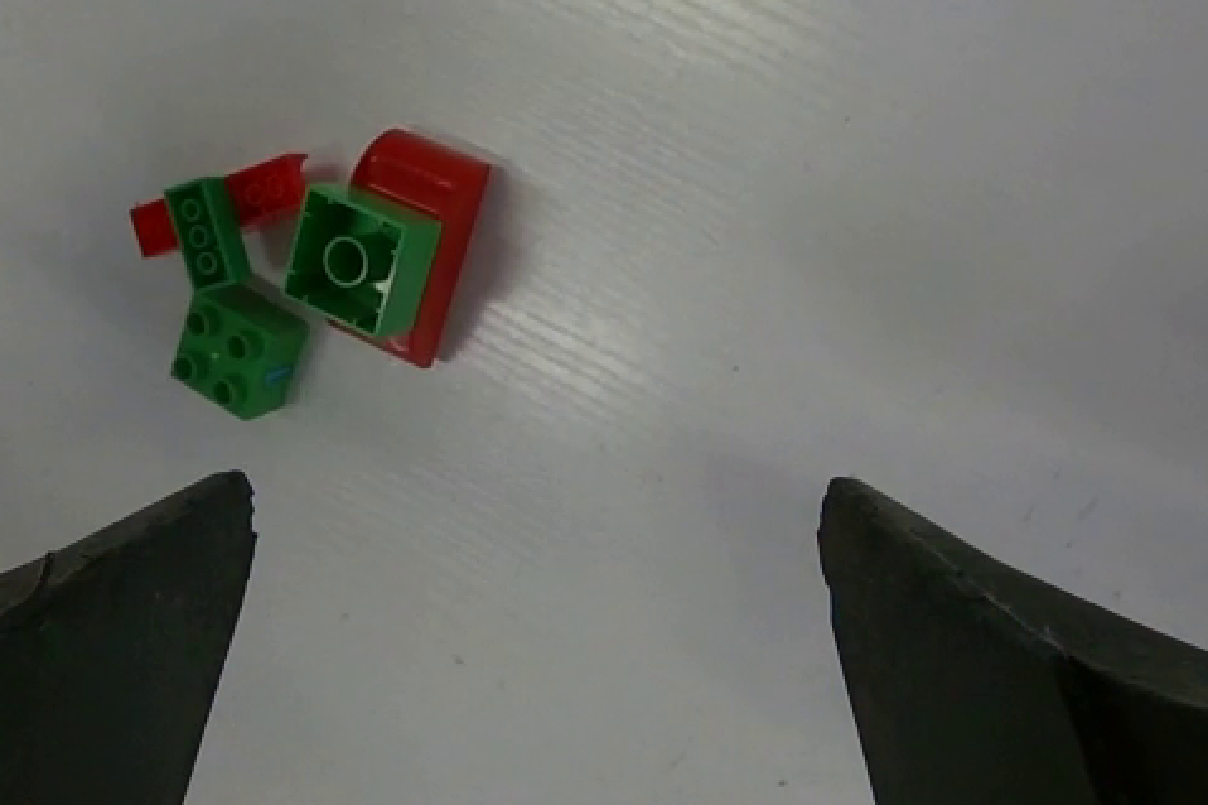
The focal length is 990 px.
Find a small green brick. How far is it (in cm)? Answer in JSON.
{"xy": [203, 205], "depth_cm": 28.7}
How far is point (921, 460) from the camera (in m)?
0.256
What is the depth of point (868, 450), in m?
0.260
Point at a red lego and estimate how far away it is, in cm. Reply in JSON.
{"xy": [404, 167], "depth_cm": 27.1}
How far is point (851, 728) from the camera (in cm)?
27.8
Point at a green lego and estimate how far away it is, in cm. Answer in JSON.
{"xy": [364, 253], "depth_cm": 25.4}
